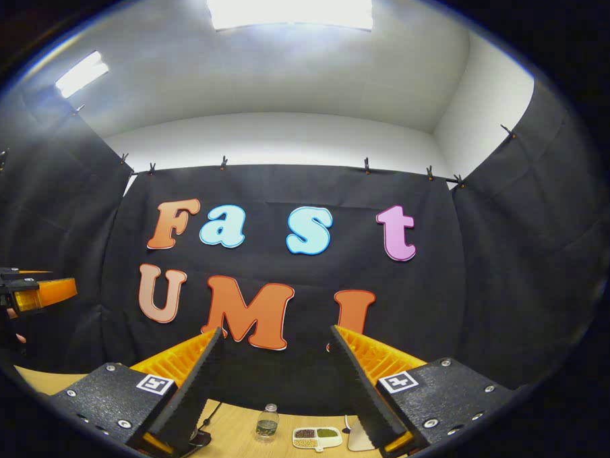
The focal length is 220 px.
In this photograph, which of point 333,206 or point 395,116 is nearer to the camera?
point 333,206

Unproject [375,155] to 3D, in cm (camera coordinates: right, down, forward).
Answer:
(67.6, -77.1, 183.9)

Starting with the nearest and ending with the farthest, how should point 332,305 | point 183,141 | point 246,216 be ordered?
point 332,305 → point 246,216 → point 183,141

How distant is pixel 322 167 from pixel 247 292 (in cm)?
73.8

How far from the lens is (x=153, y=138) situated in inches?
72.51

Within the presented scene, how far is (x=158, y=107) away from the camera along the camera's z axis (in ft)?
5.659

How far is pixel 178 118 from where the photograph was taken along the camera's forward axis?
6.612 feet

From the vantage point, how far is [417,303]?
2.404 ft

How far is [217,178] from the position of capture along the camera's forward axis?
3.250ft

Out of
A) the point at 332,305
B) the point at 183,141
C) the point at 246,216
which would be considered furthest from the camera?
the point at 183,141

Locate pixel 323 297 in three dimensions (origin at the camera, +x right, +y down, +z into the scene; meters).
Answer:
(0.073, 0.287, 0.770)

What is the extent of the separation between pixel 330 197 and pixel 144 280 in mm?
965

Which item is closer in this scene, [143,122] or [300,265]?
[300,265]

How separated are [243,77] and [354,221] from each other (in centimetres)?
201.4

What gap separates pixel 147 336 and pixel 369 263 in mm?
1033

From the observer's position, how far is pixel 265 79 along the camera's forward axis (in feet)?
5.499

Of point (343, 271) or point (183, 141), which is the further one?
point (183, 141)

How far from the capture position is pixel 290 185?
3.228ft

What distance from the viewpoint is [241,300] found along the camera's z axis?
0.754 metres

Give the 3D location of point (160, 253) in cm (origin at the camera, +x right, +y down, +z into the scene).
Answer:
(-66.2, 12.4, 82.5)

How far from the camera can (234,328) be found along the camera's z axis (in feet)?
2.335

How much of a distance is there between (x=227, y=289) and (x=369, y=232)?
0.629m

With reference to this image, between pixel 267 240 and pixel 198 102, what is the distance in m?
2.204
